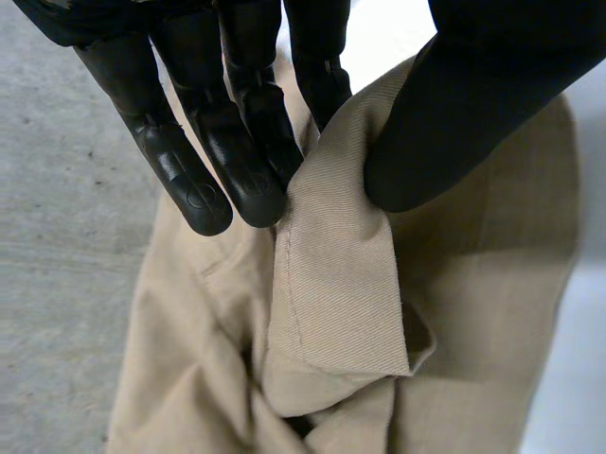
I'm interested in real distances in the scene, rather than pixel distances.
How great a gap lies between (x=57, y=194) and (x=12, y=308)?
14.1 cm

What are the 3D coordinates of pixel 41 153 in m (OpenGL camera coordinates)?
(-0.325, 0.095, -0.456)

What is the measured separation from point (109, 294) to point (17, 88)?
0.28 metres

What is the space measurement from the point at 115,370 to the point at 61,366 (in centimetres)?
5.8

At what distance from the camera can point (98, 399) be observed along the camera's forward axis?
43.8 centimetres

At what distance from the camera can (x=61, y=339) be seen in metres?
0.43

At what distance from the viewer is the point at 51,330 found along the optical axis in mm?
429

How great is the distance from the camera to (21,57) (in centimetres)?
46.5

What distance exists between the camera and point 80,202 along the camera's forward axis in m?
0.47

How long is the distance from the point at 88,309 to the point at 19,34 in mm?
361

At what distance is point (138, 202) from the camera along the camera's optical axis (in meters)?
0.50

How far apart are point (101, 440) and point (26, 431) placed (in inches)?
3.03

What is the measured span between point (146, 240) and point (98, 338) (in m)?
0.13

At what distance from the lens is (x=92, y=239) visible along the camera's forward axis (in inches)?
18.37

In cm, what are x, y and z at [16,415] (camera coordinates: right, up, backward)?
(-31.2, -20.2, -40.0)

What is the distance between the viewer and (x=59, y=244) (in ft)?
1.47

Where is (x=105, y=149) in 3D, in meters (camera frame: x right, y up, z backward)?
(-0.265, 0.107, -0.493)

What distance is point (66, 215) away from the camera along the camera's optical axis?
45.8cm
